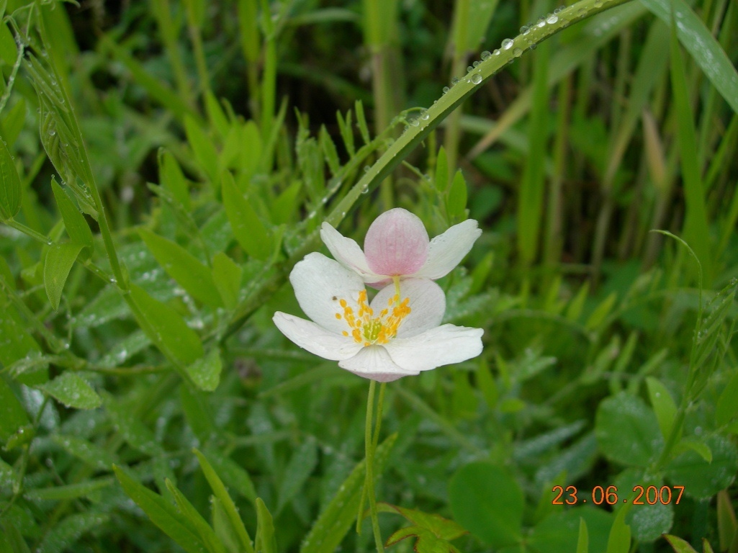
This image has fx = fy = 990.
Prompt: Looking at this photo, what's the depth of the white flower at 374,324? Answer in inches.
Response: ~7.7 inches

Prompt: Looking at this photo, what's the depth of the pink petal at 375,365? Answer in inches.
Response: ~7.1 inches

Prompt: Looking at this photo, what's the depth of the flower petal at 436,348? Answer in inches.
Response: ~7.1 inches

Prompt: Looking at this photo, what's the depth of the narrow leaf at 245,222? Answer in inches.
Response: ~8.4 inches

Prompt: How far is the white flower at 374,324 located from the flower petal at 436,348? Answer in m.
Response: ~0.019 metres

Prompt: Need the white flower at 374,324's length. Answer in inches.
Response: ~1.6 inches

